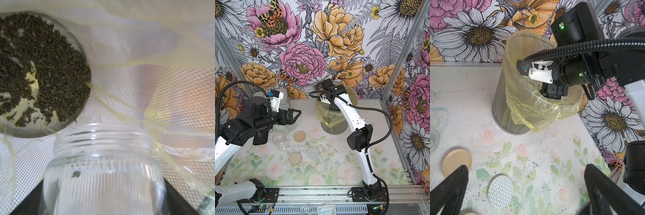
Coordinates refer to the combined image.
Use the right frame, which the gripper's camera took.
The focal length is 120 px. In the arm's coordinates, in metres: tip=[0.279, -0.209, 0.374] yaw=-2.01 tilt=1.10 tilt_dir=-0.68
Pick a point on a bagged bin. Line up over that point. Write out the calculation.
Bagged bin: pixel (501, 115)
Going straight down, the gripper lands at: (477, 183)
Gap right in the image ~ 0.033 m
Gap up in the image ~ 0.196 m
Image right, in the arm's axes = (cos(yaw), sin(yaw)) = (cos(-2.01), sin(-2.01)) = (-0.425, -0.905)
Image up, in the arm's axes = (-sin(yaw), cos(yaw)) = (0.905, -0.425)
Move = gap right * image right + gap up * image up = 0.033 * (-0.425, -0.905) + 0.196 * (0.905, -0.425) = (0.163, -0.113) m
Goal = tip + move = (0.279, -0.209) + (0.163, -0.113) = (0.442, -0.322) m
Length of the move = sqrt(0.163**2 + (-0.113)**2) = 0.198 m
Lined up before moving (within 0.02 m)? 0.198 >= 0.02, so no
